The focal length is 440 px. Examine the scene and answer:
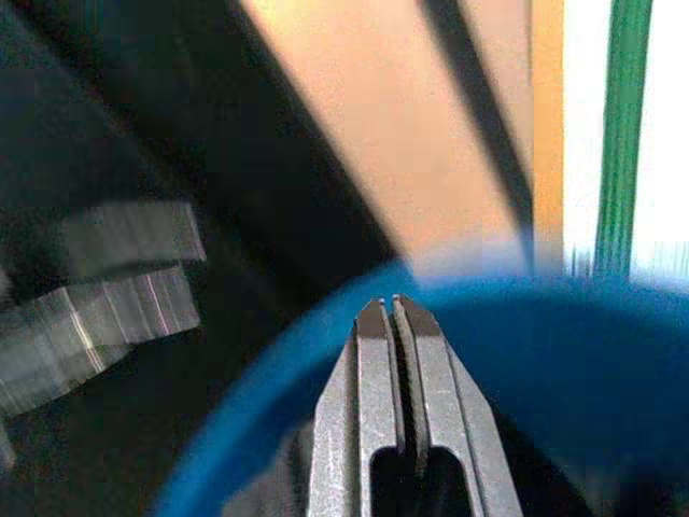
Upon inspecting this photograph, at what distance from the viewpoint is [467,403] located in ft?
0.245

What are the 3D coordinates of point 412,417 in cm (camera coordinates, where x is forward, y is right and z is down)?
(7.5, 1.2, 2.8)

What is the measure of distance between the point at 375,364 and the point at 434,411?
1.3 centimetres

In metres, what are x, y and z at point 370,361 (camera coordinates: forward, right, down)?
(0.080, 0.005, 0.020)

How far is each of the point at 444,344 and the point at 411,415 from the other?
1.6cm

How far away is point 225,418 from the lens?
225 millimetres

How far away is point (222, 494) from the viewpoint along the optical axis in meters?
0.222

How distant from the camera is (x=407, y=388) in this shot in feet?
0.266

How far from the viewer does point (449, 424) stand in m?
0.070

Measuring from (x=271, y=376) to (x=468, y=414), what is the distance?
16.5cm

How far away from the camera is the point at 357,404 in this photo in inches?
2.88

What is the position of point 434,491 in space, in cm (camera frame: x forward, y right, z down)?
(6.8, 1.4, 3.7)

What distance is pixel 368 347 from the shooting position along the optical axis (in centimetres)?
8.3

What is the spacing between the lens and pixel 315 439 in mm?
69

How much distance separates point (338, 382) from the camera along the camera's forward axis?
0.078m
